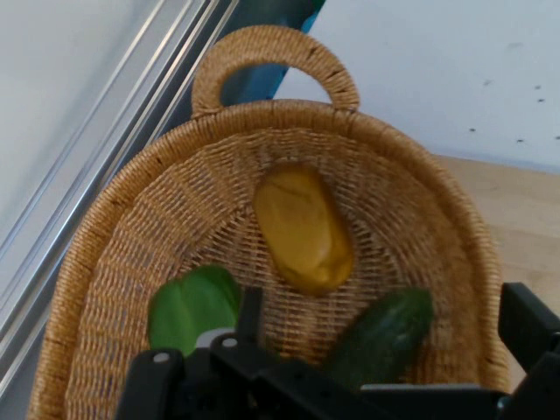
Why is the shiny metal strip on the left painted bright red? It's silver, not red.
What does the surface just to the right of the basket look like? It looks like pale, light brown wood.
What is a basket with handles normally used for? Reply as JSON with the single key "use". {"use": "holding and carrying things"}
Can you tell how far the spot at pixel (126, 356) is from the camera? 0.372 meters
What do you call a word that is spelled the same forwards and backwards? It is called a palindrome.
